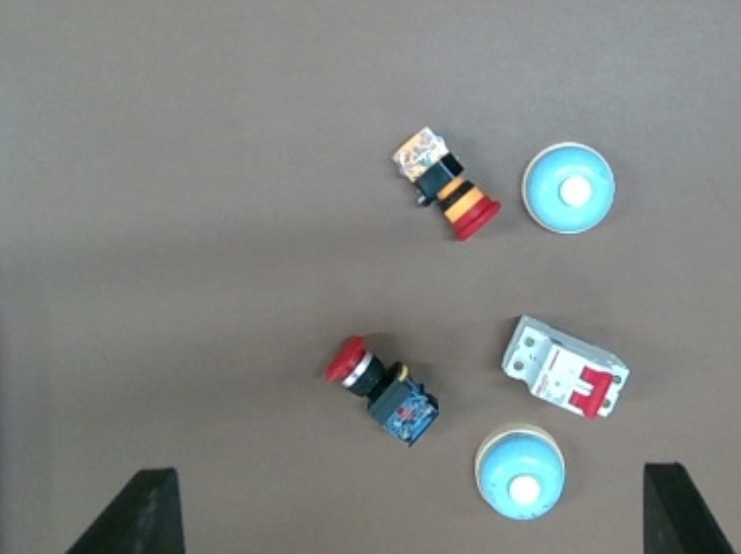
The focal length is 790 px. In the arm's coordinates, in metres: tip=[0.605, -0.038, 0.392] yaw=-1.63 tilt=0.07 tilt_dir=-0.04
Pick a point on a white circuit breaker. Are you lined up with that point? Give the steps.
White circuit breaker: at (565, 372)
Spot straight below the gripper: (444, 252)
Offset right in the image ≈ 0.077 m
Offset up in the image ≈ -0.071 m
Image right, in the arm's axes = (cos(yaw), sin(yaw)) = (cos(-1.63), sin(-1.63)) = (-0.059, -0.998)
Image up, in the arm's axes = (-sin(yaw), cos(yaw)) = (0.998, -0.059)
Move = offset right × image right + offset up × image up = 0.077 × (-0.059, -0.998) + (-0.071) × (0.998, -0.059) = (-0.075, -0.073) m
Goal = tip + move = (0.605, -0.038) + (-0.075, -0.073) = (0.530, -0.111) m
Distance to move = √((-0.075)² + (-0.073)²) = 0.105 m
Lined up (within 0.02 m)? 0.105 ≥ 0.02, so no
